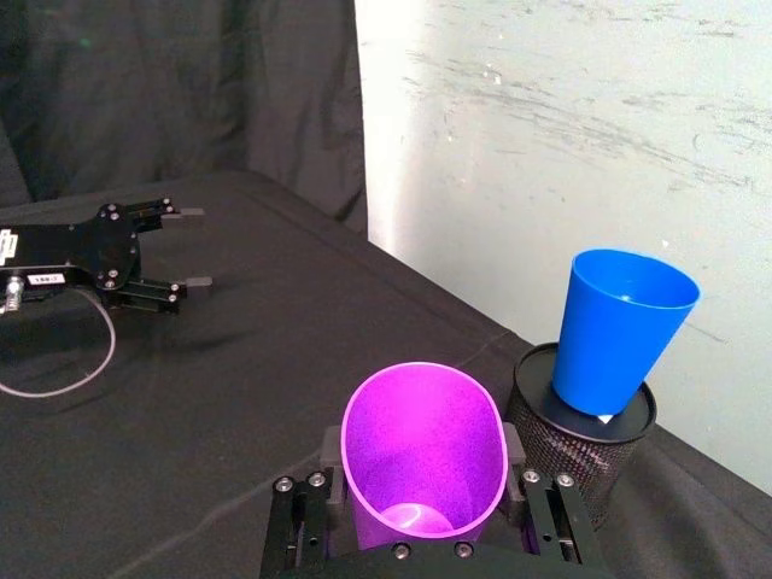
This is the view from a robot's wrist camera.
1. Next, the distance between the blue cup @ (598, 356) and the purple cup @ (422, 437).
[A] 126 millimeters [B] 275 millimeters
A
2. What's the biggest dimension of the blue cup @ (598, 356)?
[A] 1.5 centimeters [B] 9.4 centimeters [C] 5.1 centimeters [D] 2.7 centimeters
B
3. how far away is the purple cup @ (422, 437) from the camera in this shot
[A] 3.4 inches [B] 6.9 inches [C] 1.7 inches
B
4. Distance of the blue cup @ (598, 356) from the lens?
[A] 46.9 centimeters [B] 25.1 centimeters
B
